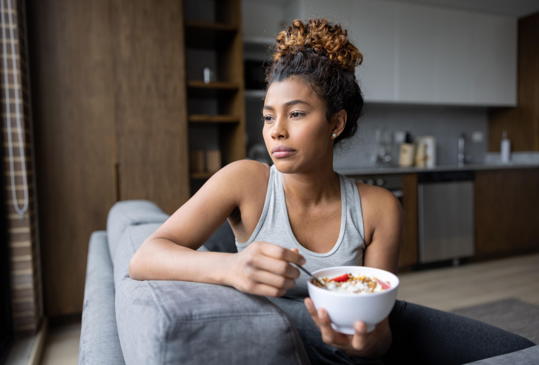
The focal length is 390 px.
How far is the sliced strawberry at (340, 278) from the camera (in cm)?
60.3
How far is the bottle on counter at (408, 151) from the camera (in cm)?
399.6
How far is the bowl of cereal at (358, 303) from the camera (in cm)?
52.5
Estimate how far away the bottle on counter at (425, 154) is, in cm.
404.7
